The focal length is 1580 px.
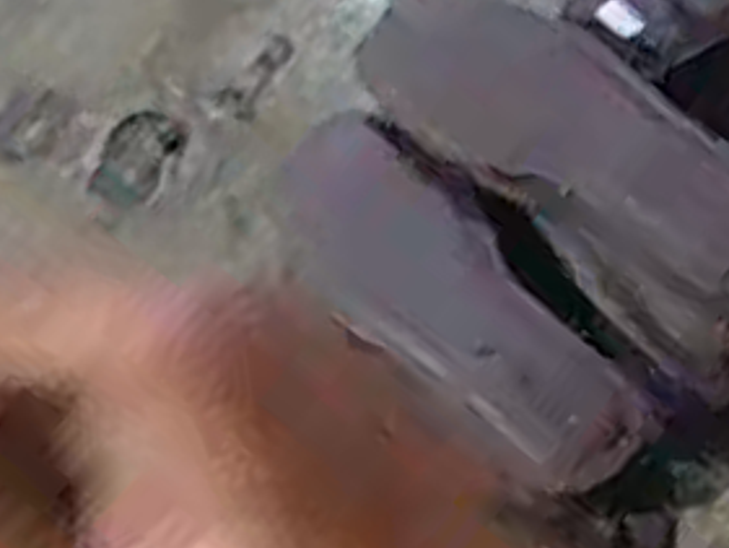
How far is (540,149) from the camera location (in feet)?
2.499

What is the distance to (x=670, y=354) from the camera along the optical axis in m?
0.690

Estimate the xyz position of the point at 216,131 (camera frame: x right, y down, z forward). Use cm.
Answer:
(-7.4, -7.4, 85.8)

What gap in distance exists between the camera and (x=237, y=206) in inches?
32.25

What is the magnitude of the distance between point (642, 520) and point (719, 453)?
46 mm

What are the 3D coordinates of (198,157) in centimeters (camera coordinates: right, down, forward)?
(-8.2, -6.0, 85.1)

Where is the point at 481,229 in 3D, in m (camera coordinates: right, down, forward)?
(0.055, -0.021, 0.752)

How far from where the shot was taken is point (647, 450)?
0.682 meters

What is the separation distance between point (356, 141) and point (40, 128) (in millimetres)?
185

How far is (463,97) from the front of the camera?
0.799 metres

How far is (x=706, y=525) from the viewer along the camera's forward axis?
670 millimetres

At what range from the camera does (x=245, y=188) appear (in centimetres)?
82.5

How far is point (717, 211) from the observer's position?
2.329ft

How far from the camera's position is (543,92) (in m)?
0.780
